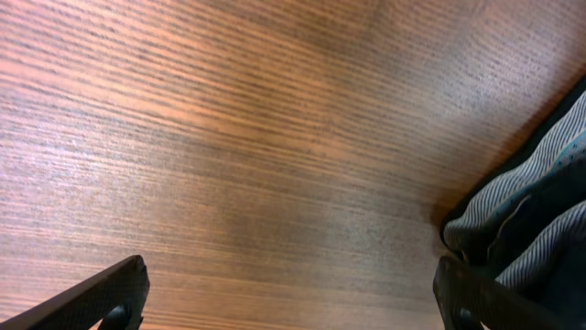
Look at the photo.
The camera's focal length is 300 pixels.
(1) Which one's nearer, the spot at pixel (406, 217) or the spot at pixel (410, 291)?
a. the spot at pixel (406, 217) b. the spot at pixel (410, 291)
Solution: a
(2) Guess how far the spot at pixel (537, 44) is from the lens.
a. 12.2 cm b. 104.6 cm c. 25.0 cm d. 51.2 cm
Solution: a
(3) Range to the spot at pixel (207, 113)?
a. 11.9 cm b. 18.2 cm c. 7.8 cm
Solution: a
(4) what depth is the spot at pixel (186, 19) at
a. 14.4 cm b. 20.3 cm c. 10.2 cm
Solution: c
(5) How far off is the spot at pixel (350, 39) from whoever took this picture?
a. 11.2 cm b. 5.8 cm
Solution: a
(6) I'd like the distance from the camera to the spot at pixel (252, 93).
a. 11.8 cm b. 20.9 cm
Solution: a
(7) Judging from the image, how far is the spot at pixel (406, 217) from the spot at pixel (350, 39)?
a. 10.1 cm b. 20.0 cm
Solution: a
